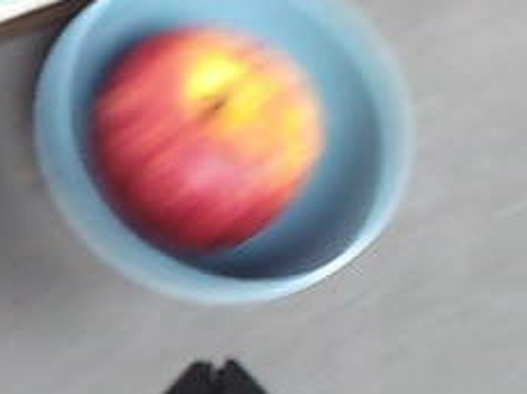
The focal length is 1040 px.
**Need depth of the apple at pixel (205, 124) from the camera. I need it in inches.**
Estimated at 13.1in.

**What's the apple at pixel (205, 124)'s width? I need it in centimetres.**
Probably around 7.6cm.

